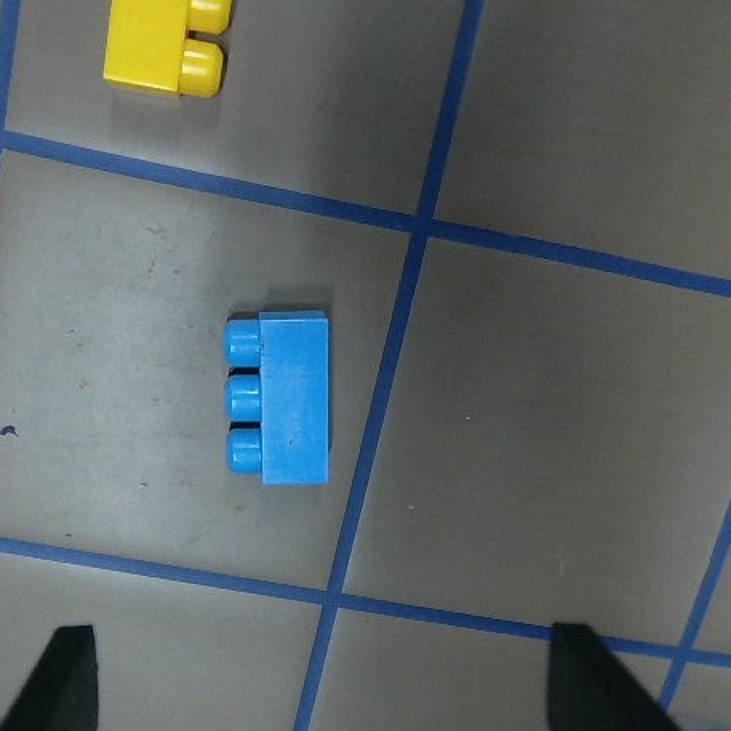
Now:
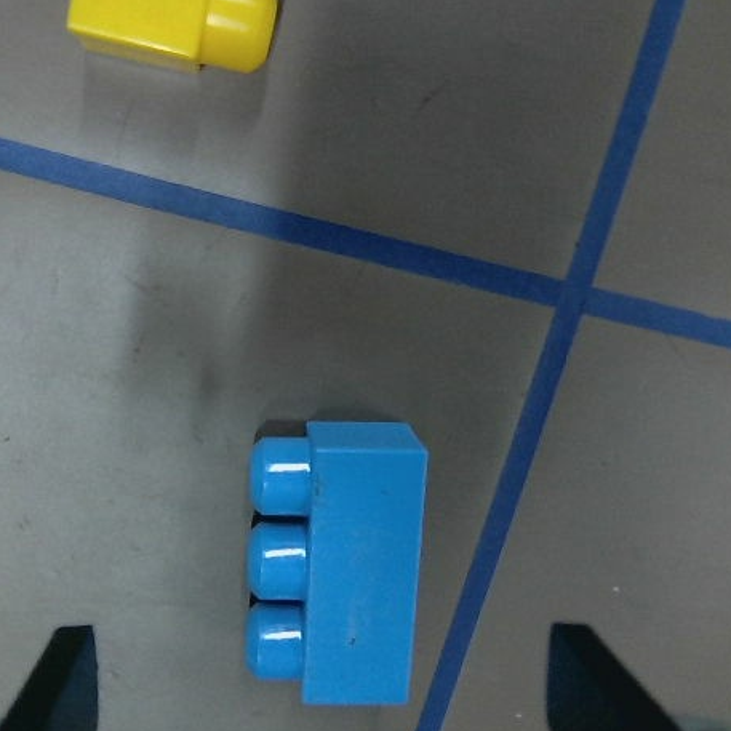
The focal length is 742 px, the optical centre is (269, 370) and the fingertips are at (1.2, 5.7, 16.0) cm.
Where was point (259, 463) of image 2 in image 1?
[227, 334]
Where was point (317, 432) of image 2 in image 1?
[264, 316]
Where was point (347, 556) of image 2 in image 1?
[283, 388]
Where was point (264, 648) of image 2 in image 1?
[237, 452]
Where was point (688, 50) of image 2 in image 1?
[479, 70]
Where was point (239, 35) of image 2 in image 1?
[201, 76]
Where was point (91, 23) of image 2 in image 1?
[115, 74]
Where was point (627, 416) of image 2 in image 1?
[462, 300]
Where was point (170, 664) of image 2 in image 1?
[180, 476]
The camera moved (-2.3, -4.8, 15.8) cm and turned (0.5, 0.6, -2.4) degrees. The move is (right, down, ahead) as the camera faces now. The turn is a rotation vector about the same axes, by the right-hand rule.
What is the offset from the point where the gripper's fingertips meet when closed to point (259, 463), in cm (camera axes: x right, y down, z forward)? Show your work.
Same point in image 1: (227, 334)
Lens distortion: small
With the camera's turn undone = (227, 334) rotated by (-0.5, -0.6, 2.4) degrees = (221, 339)
Disparity in y = 339 - 463 = -124 px
Pixels from centre = 339 - 370 = -31 px
Depth = (focal length * move down - pixels from centre * move ahead) / disparity = (742 * (-4.8) - (-31) * 15.8) / (-124) = (-3561.6 - (-489.8)) / (-124) = -3071.8 / (-124) = 24.8 cm
Right of the camera = (x - centre x) * depth / focal length = (259 - 269) * 24.8 / 742 = -0.3 cm
Down from the camera = (y - centre y) * depth / focal length = (463 - 370) * 24.8 / 742 = 3.1 cm
From the fingertips = (right, down, depth) - fingertips = (-0.3, 3.1, 24.8) - (1.2, 5.7, 16.0) = (-1.5, -2.6, 8.8) cm
Between the fingers? no
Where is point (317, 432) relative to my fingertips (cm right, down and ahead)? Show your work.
Same point in image 1: (264, 316)
Lens distortion: small
With the camera's turn undone = (264, 316) rotated by (-0.5, -0.6, 2.4) degrees = (258, 322)
Disparity in y = 322 - 432 = -110 px
Pixels from centre = 322 - 370 = -48 px
Depth = (focal length * move down - pixels from centre * move ahead) / disparity = (742 * (-4.8) - (-48) * 15.8) / (-110) = (-3561.6 - (-758.4)) / (-110) = -2803.2 / (-110) = 25.5 cm
Right of the camera = (x - centre x) * depth / focal length = (317 - 269) * 25.5 / 742 = 1.6 cm
Down from the camera = (y - centre y) * depth / focal length = (432 - 370) * 25.5 / 742 = 2.1 cm
From the fingertips = (right, down, depth) - fingertips = (1.6, 2.1, 25.5) - (1.2, 5.7, 16.0) = (0.4, -3.6, 9.5) cm
Between the fingers? no
